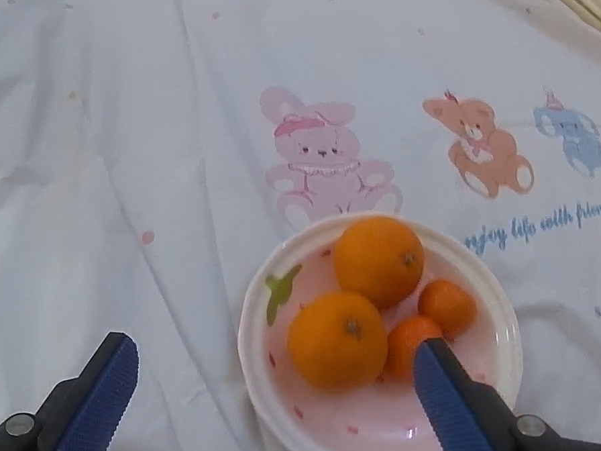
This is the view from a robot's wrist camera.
Prompt: Moving the white cartoon-print cloth @ 146,102 toward the orange @ 337,338: is that a move to the left or to the right in this view?
Response: right

Prompt: Given a maximum jaw aperture of 30 mm, is the orange @ 337,338 narrow enough to be grasped between the jaws? True or false?
Response: False

Prompt: For the bowl @ 370,438, the stationary target, which direction must the white cartoon-print cloth @ 146,102 be moved horizontally in the image?
Response: right

Prompt: In the image, is the orange @ 337,338 down or up with respect to the white cartoon-print cloth @ 146,102?
Response: down

